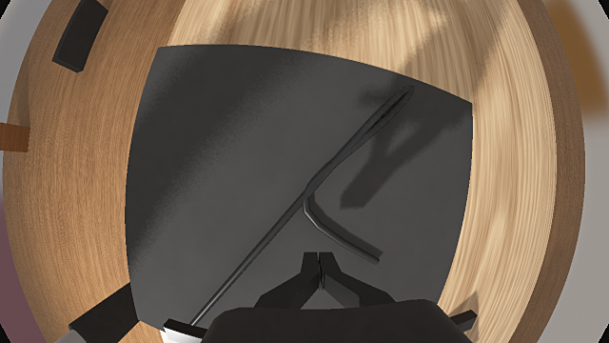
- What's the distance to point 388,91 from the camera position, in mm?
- Approx. 175 millimeters
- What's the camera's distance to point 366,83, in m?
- Approx. 0.174 meters
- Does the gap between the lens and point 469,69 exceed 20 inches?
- No
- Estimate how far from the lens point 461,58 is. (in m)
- Approx. 0.181 meters
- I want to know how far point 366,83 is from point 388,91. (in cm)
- Approx. 2.2 centimeters
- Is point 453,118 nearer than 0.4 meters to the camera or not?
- Yes
